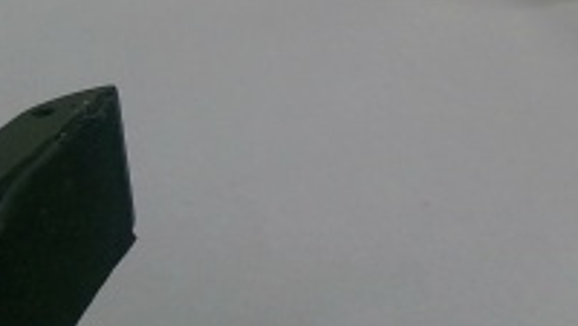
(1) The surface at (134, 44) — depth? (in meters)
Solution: about 0.270 meters
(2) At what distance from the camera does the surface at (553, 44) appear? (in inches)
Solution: about 11.0 inches
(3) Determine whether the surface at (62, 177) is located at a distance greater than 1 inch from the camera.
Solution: yes
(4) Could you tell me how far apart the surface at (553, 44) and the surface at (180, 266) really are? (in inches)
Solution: about 7.8 inches
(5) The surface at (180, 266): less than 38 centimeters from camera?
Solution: yes
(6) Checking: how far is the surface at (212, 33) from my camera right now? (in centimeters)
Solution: about 27.8 centimeters
